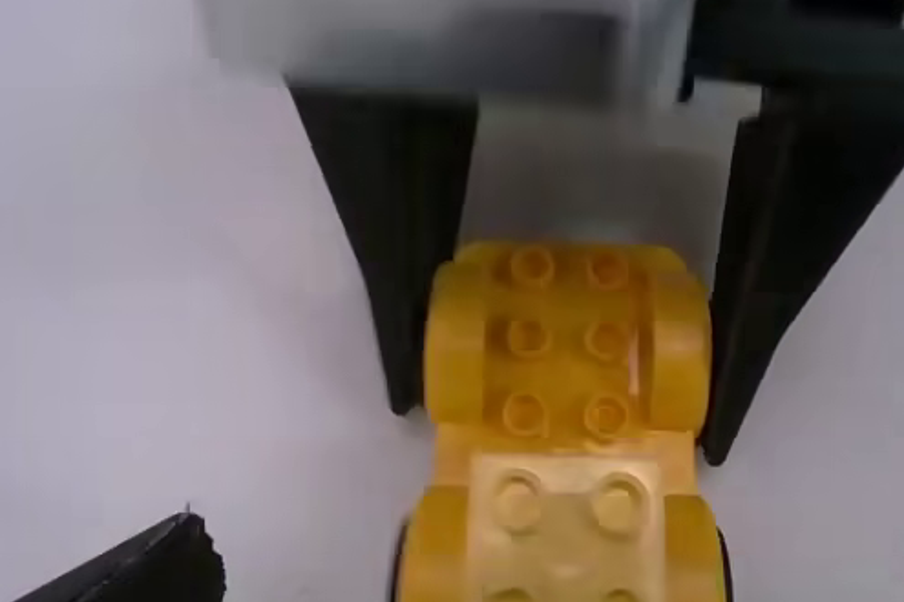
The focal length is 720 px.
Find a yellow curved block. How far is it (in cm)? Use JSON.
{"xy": [563, 593], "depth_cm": 12.1}
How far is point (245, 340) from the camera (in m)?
0.17
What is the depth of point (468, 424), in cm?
14.4
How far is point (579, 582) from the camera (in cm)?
12.1
